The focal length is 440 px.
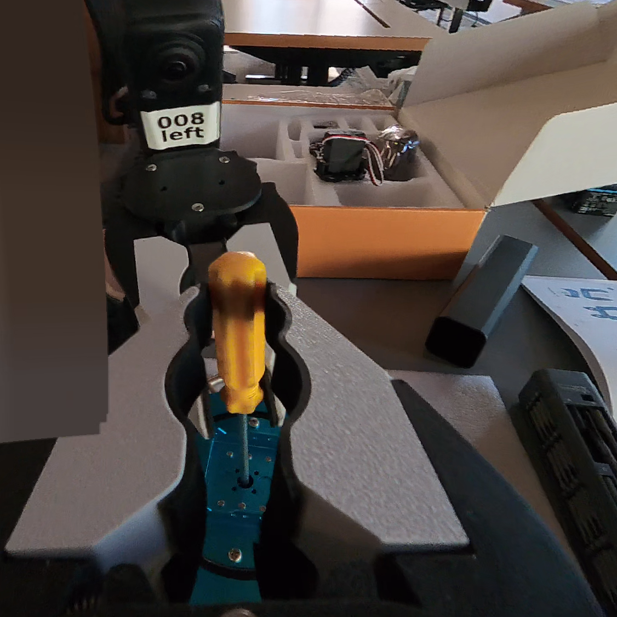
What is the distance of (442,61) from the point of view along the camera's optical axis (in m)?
0.680

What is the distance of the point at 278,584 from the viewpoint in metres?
0.181

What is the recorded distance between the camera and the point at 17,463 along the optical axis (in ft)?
0.224

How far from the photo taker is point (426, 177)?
0.533m

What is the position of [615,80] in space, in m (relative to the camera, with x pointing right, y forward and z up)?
(0.390, 0.669, 0.296)

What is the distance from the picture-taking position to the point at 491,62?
693 mm

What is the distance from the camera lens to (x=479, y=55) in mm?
684

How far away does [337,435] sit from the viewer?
8.2cm

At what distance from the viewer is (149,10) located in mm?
170

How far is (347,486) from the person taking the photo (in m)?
0.072

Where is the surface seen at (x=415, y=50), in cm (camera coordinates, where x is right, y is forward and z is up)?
(28.2, 137.5, 73.2)

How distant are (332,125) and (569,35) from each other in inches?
13.14

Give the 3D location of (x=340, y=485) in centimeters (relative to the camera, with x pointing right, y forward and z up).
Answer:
(0.4, 7.2, -2.9)
